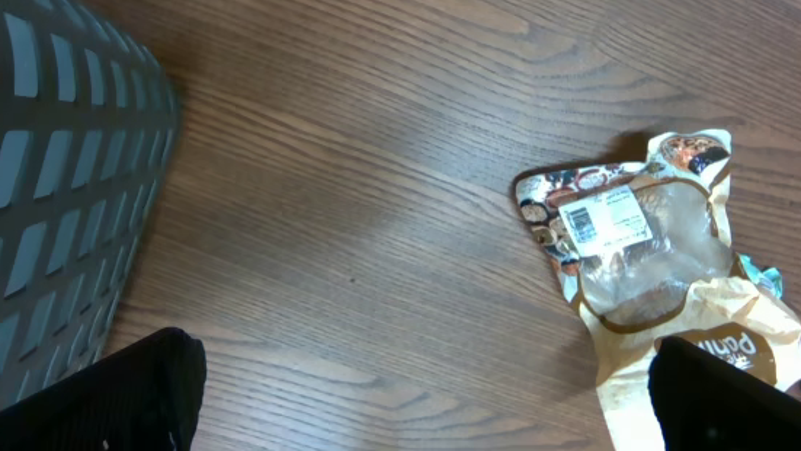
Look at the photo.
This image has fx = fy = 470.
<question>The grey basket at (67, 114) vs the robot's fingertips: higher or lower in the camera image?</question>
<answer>The grey basket at (67, 114) is higher in the camera image.</answer>
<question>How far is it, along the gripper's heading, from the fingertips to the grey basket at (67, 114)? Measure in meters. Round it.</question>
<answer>About 0.09 m.</answer>
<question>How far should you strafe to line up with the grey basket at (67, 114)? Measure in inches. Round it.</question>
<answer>It's 5 in to the left.</answer>
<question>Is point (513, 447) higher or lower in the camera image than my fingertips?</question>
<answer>In the camera image, point (513, 447) appears lower than the fingertips.</answer>
